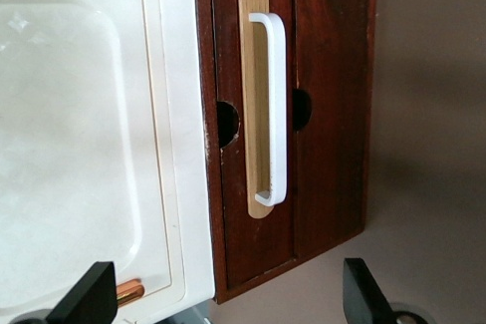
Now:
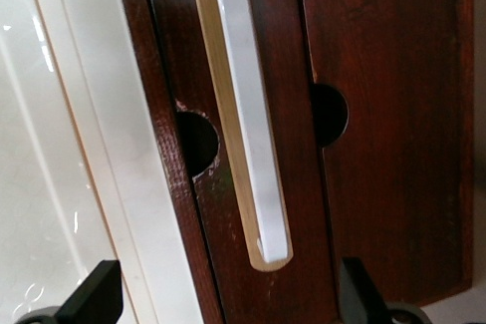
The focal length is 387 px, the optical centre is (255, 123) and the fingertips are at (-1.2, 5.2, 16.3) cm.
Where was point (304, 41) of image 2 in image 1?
[292, 61]
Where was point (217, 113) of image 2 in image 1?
[242, 103]
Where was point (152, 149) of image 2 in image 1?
[199, 127]
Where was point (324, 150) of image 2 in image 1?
[298, 132]
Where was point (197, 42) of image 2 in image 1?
[236, 55]
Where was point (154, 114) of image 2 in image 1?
[205, 101]
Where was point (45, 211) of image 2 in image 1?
[118, 173]
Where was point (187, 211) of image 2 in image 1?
[215, 173]
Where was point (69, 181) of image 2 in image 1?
[140, 150]
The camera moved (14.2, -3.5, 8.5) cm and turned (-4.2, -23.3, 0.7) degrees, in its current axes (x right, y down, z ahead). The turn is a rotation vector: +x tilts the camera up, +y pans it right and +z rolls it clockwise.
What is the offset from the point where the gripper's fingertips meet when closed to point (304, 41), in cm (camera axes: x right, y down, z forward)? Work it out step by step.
In image 1: (292, 61)
Lens distortion: small
Corrected for the turn = (292, 61) rotated by (4.2, 23.3, -0.7) degrees = (468, 19)
Shift in x = 468 - 304 = 164 px
Pixels from centre = 468 - 255 = 213 px
Depth = (focal length * move right - pixels from centre * move ahead) / shift = (387 * 14.2 - 213 * 8.5) / 164 = (5495.4 - 1810.5) / 164 = 3684.9 / 164 = 22.5 cm
Right of the camera = (x - centre x) * depth / focal length = (304 - 255) * 22.5 / 387 = 2.8 cm
Down from the camera = (y - centre y) * depth / focal length = (41 - 123) * 22.5 / 387 = -4.8 cm
Offset = (right, down, depth) - fingertips = (2.8, -4.8, 22.5) - (-1.2, 5.2, 16.3) = (4.0, -10.0, 6.2) cm
Between the fingers? no
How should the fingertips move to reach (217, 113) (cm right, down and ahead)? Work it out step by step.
In image 1: (242, 103)
Lens distortion: small
Corrected for the turn = (242, 103) rotated by (4.2, 23.3, -0.7) degrees = (407, 71)
Shift in x = 407 - 217 = 190 px
Pixels from centre = 407 - 255 = 152 px
Depth = (focal length * move right - pixels from centre * move ahead) / shift = (387 * 14.2 - 152 * 8.5) / 190 = (5495.4 - 1292) / 190 = 4203.4 / 190 = 22.1 cm
Right of the camera = (x - centre x) * depth / focal length = (217 - 255) * 22.1 / 387 = -2.2 cm
Down from the camera = (y - centre y) * depth / focal length = (113 - 123) * 22.1 / 387 = -0.6 cm
Offset = (right, down, depth) - fingertips = (-2.2, -0.6, 22.1) - (-1.2, 5.2, 16.3) = (-1.0, -5.8, 5.8) cm
Between the fingers? no
